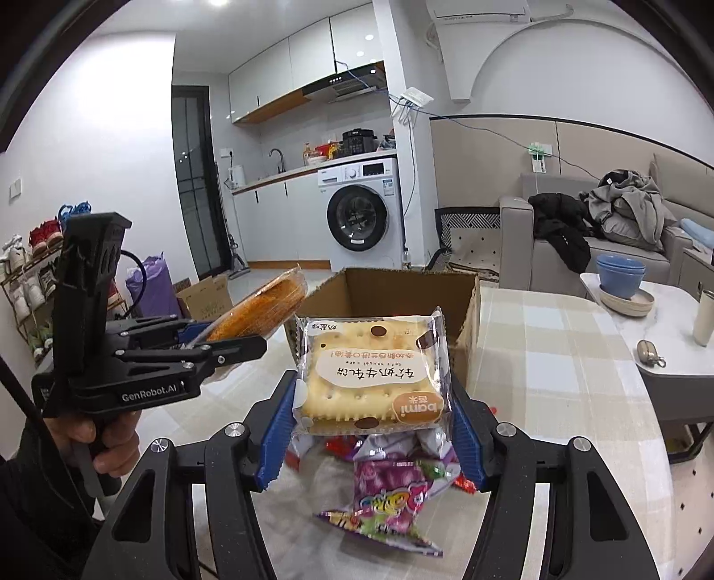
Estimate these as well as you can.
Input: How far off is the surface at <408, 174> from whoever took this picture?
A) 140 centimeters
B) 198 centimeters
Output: B
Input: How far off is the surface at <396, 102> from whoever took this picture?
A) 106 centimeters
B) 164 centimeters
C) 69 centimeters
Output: B
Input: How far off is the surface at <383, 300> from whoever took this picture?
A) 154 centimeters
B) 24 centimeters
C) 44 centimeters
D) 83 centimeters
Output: C
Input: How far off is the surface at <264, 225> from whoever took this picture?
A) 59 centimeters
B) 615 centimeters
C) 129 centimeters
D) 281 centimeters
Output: D
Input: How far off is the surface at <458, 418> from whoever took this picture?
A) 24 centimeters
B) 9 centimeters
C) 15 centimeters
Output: B
